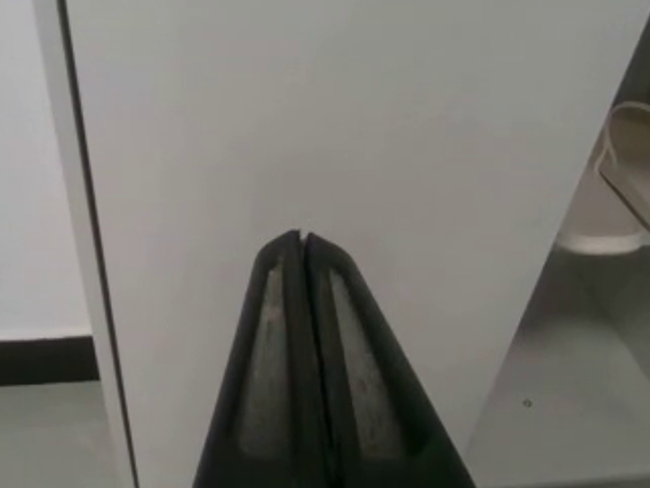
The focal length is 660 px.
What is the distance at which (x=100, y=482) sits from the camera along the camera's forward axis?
69.9cm

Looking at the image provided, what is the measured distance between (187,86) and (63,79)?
0.050m

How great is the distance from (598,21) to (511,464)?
43.8cm

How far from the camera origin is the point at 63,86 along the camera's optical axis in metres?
0.262

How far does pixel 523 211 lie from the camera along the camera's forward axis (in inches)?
14.47

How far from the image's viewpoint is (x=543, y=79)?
0.318m

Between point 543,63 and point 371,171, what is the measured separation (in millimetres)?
89

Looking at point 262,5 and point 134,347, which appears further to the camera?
point 134,347

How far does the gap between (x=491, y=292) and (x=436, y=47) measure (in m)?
0.164

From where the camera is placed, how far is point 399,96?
306 millimetres

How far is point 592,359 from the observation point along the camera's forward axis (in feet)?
2.396

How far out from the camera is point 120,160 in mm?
291

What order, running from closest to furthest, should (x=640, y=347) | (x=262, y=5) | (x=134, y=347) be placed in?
1. (x=262, y=5)
2. (x=134, y=347)
3. (x=640, y=347)

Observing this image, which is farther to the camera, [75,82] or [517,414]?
[517,414]

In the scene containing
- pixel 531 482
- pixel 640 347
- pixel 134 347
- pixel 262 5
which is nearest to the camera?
pixel 262 5

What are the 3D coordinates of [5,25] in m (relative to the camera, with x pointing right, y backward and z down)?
(-0.266, -0.530, -0.182)

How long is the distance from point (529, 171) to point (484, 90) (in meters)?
0.058

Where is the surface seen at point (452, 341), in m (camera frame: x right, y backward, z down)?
(0.078, -0.425, 0.062)

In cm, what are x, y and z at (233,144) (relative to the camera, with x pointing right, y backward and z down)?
(-4.3, -30.1, -4.5)

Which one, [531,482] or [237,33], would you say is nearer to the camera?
[237,33]

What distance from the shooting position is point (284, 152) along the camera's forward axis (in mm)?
309

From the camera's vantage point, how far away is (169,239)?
32.5 centimetres

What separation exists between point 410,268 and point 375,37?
137 millimetres
